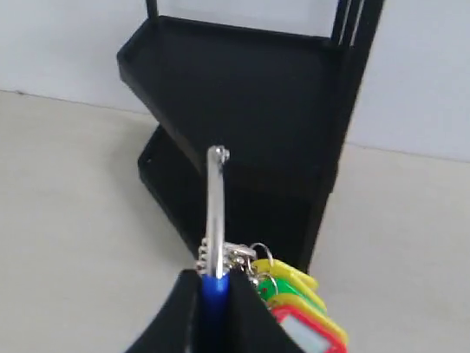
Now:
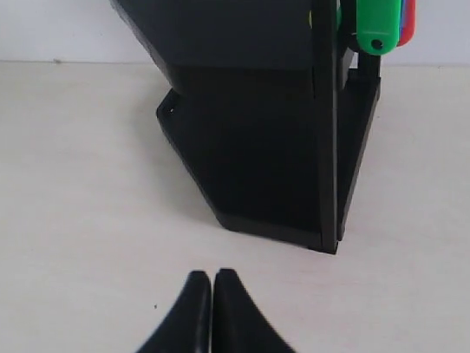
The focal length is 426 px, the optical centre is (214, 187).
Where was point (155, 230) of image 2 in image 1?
[143, 274]
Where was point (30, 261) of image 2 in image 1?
[22, 301]
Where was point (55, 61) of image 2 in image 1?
[17, 92]
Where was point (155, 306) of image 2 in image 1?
hidden
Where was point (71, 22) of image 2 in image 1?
[46, 63]
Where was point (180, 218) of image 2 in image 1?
[165, 263]
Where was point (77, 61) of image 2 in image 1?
[44, 96]
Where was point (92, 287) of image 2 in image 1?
[89, 327]
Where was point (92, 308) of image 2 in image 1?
[91, 347]
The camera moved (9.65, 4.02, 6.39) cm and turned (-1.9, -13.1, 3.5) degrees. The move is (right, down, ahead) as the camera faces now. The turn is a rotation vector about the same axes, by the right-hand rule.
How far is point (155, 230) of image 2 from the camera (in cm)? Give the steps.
Same point in image 1: (143, 274)
Lens distortion: small
Without the rotation = (143, 274) rotated by (1.9, 13.1, -3.5) degrees = (246, 260)
Disparity in x = 246 - 155 = 91 px
Pixels from centre = 246 - 214 = 32 px
Depth = (focal length × move right - pixels from centre × move ahead) / disparity = (426 × 9.65 - 32 × 6.39) / 91 = (4110.9 - 204.48) / 91 = 3906.42 / 91 = 42.9 cm
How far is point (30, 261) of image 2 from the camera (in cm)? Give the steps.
Same point in image 1: (22, 301)
Lens distortion: small
Without the rotation = (22, 301) rotated by (1.9, 13.1, -3.5) degrees = (137, 286)
Disparity in x = 137 - 30 = 107 px
Pixels from centre = 137 - 214 = -77 px
Depth = (focal length × move right - pixels from centre × move ahead) / disparity = (426 × 9.65 - (-77) × 6.39) / 107 = (4110.9 - (-492.03)) / 107 = 4602.93 / 107 = 43.0 cm
